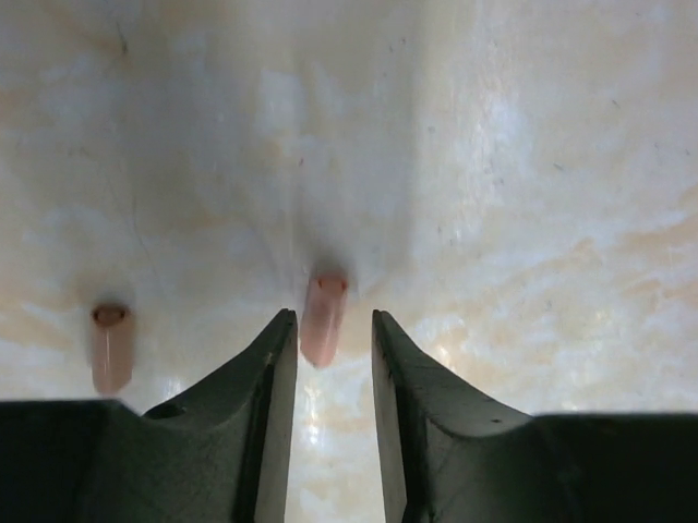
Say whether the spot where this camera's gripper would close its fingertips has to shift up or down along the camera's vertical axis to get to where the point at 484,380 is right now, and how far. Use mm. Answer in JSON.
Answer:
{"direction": "down", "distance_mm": 29}

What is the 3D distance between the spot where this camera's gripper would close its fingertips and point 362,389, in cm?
4.8

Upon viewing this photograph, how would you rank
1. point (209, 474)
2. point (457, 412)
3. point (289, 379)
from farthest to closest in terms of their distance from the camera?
point (289, 379) → point (457, 412) → point (209, 474)

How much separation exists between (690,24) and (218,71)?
0.124 metres

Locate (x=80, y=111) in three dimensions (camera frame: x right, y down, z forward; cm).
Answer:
(-6.9, -3.8, 11.7)

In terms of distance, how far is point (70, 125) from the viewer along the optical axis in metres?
0.119

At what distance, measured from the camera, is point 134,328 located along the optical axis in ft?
0.510

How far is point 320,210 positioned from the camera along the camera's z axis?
0.464 ft

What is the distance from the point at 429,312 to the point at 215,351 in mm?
77

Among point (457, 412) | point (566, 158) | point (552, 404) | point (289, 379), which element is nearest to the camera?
point (457, 412)

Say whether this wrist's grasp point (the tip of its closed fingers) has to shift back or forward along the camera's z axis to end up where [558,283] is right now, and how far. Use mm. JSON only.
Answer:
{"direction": "forward", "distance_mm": 20}

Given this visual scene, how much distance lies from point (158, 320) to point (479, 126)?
11.8 centimetres

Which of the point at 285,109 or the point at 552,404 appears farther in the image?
the point at 552,404

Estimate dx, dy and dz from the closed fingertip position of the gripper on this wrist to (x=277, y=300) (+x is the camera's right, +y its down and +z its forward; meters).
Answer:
(-0.019, -0.006, 0.008)

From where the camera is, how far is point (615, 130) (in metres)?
0.140

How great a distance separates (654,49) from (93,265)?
171mm

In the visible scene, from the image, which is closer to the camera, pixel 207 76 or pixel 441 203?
pixel 207 76

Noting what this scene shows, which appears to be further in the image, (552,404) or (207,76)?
(552,404)

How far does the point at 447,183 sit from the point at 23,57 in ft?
0.377

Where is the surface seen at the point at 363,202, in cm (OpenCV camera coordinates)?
(0.4, -1.8, 14.1)

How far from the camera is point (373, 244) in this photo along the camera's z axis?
0.493 feet

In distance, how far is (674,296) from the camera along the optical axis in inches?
7.08

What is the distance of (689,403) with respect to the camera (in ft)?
0.713

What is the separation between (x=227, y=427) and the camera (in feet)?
0.197

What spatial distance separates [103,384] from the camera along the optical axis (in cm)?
15.4

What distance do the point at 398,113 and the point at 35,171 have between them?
10.0cm

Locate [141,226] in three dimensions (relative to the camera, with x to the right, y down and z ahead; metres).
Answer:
(-0.061, -0.010, 0.136)
